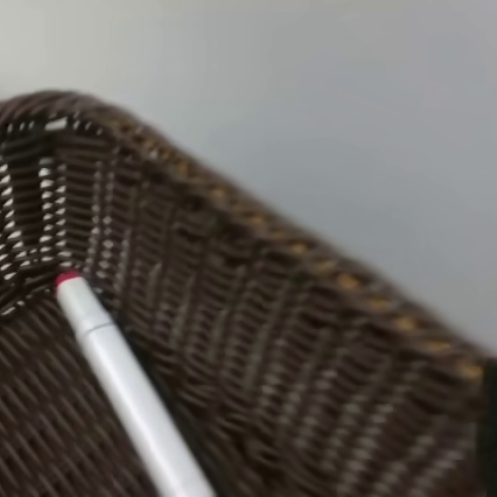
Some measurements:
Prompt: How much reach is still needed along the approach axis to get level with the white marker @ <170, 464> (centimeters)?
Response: 13.9 cm

